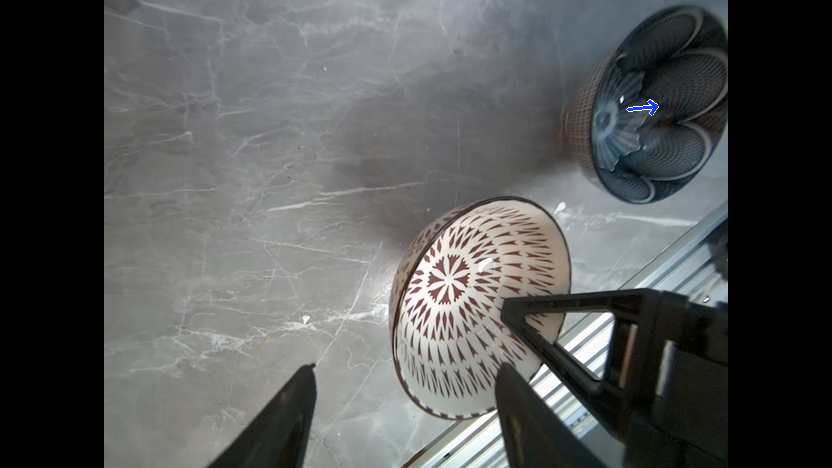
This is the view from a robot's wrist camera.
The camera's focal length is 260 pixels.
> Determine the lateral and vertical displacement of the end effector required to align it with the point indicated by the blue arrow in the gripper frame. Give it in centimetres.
right 20.0 and up 7.6
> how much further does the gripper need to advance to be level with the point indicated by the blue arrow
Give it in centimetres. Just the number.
16.7
